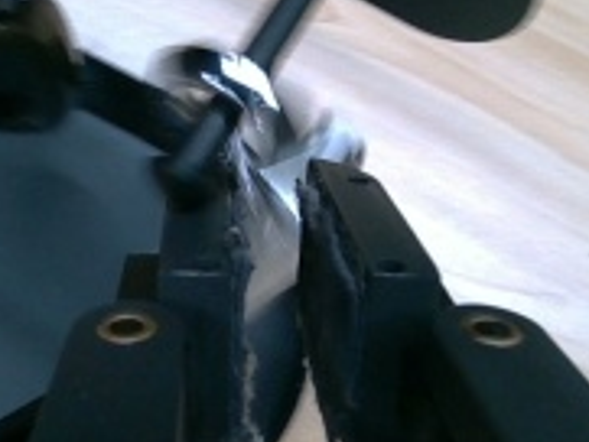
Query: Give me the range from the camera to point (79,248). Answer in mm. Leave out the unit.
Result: 261
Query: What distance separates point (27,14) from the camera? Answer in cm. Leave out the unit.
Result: 14.9
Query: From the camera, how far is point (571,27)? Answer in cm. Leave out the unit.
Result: 32.1
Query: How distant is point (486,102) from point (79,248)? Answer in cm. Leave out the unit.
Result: 17.8
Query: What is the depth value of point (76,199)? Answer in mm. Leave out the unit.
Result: 264
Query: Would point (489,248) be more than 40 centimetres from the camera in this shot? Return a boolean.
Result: False
